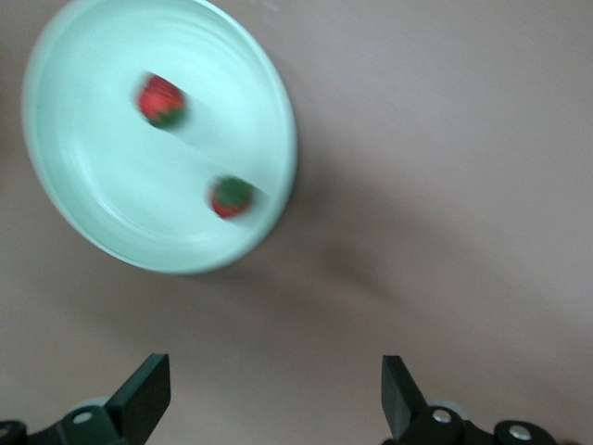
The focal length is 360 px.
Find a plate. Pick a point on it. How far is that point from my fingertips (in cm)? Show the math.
Where the fingertips would meet: at (276, 362), depth ≈ 16.4 cm
Plate: at (93, 195), depth ≈ 28.8 cm
Ahead = object depth - fingertip depth = 28.8 - 16.4 = 12.4 cm
Right of the fingertips ≈ -15.6 cm
Down from the fingertips ≈ -8.8 cm
Straight-line distance = √(ahead² + right² + down²) = √(12.4² + (-15.6)² + (-8.8)²) = 21.8 cm
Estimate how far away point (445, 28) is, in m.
0.24
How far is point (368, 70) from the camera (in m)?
0.25
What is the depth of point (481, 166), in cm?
25.6
